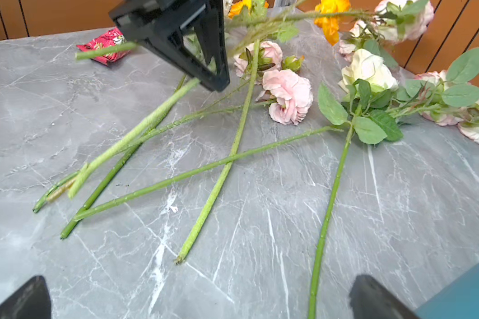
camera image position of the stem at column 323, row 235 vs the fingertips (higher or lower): higher
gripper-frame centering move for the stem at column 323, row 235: right: 11.4 centimeters, down: 12.5 centimeters
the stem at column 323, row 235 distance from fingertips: 21.7 centimeters
